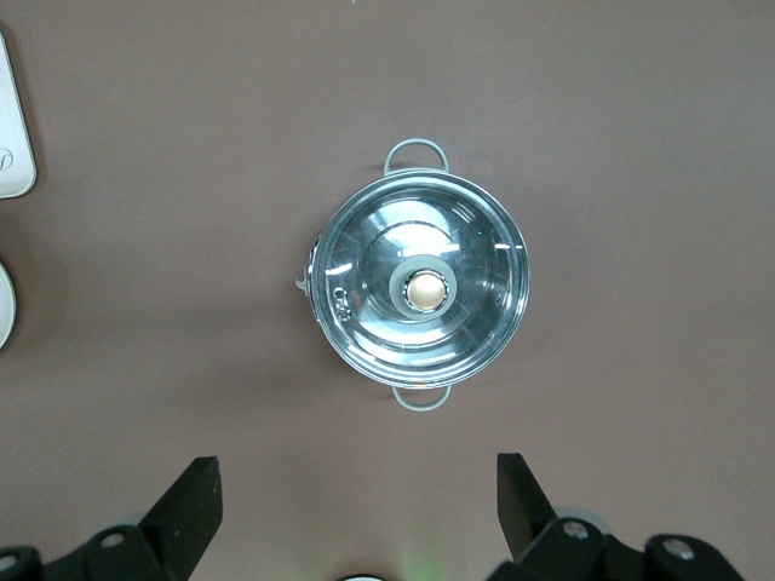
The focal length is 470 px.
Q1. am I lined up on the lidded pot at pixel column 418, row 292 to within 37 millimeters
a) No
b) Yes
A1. a

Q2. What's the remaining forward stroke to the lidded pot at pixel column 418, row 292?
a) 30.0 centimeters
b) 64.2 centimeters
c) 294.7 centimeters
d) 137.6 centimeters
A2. a

